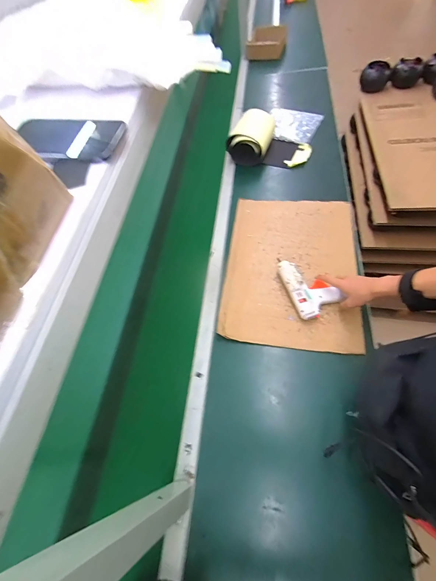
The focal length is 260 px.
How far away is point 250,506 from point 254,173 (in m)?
1.014

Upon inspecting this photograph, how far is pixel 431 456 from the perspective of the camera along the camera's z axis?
31.2 cm

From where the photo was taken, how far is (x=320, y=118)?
108.3cm

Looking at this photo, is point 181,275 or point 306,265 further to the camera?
point 181,275

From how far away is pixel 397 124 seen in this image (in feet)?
3.648

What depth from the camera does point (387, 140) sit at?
1.096 meters

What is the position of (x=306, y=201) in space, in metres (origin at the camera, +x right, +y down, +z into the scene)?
(0.295, -0.297, 0.878)

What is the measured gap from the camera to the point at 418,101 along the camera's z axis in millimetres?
1177

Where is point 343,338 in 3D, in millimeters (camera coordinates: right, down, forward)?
(309, 118, 651)

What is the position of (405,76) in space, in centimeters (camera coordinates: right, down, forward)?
(85.9, -97.9, 120.7)

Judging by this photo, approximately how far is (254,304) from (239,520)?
480mm

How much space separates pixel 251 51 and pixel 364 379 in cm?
167.9

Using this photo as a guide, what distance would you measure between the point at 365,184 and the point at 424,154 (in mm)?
221

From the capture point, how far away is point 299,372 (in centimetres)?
62.7

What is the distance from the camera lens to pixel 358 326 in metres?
0.658

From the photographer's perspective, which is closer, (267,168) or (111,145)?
(111,145)

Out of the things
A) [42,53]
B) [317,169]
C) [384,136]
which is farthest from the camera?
[384,136]

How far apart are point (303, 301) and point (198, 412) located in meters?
0.377

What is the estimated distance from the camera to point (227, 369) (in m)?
0.685

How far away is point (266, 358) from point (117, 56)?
66.2 cm

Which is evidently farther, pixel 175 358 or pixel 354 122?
pixel 354 122

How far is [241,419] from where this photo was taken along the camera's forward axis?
671 millimetres

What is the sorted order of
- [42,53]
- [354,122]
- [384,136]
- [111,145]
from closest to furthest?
[111,145]
[42,53]
[384,136]
[354,122]
